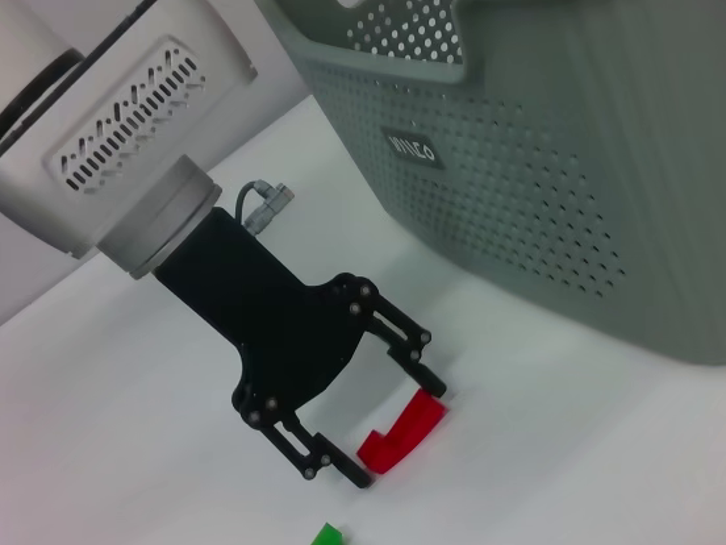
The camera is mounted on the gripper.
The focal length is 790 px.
Prompt: I want the depth gap: how far behind the red block at [404, 432] is the spot at pixel [255, 442]? If it isn't there, say 'skip'.
Response: 2.7 inches.

